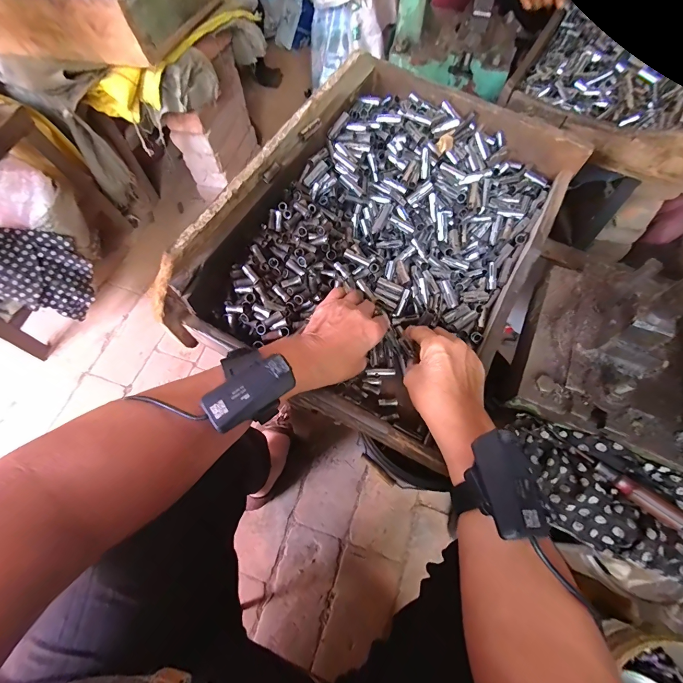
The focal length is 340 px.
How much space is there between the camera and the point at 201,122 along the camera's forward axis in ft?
2.849

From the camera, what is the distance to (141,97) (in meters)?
0.740

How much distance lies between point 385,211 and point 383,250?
53 mm

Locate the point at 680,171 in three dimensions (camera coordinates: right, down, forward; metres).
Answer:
(0.495, -0.248, 0.498)

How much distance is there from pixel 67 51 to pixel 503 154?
856mm

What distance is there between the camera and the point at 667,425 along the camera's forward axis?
1.211ft

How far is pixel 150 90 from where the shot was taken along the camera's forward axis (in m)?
0.735

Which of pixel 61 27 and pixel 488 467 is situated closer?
pixel 488 467

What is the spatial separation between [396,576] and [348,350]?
545 millimetres

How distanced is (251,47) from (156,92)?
0.323m

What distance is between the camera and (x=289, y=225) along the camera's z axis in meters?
0.429

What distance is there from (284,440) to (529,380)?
18.99 inches

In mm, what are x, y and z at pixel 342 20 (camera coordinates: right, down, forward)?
(4, -960, 1020)

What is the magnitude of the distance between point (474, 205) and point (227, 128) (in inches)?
35.51

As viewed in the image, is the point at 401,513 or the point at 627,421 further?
the point at 401,513

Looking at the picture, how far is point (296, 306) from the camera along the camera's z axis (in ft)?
1.390

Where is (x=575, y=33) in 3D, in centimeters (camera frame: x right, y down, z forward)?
(46.3, -61.1, 67.5)

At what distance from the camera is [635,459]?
0.370 m

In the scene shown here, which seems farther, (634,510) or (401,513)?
(401,513)

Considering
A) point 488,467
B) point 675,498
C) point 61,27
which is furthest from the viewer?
point 61,27

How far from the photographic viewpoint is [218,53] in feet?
2.770

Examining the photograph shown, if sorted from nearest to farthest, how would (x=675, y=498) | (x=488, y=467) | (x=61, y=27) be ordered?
(x=488, y=467) → (x=675, y=498) → (x=61, y=27)

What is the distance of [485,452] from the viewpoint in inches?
10.14
